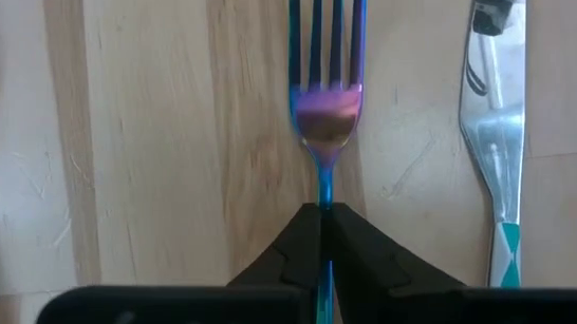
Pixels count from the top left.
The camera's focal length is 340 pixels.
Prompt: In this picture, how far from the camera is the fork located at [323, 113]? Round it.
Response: 4 inches

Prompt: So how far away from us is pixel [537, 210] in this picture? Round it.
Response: 4 inches

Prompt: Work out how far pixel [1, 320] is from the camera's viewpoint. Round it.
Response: 5 inches

